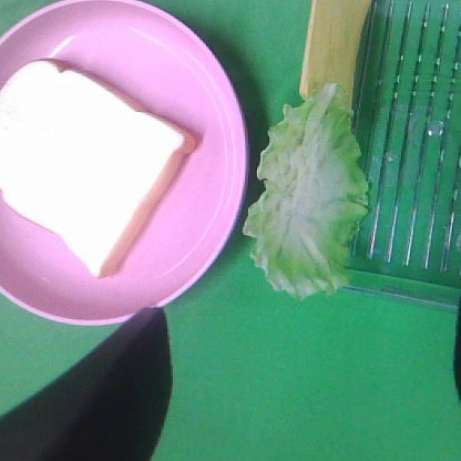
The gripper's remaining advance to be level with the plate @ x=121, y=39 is 29 centimeters.
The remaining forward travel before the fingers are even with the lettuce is 16 centimeters.
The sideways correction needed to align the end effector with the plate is 12 centimeters to the left.
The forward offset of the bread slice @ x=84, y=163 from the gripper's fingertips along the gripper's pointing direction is 24 centimeters.
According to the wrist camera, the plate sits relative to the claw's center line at 4 centimeters up.
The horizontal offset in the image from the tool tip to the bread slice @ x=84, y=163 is 13 centimeters to the left.
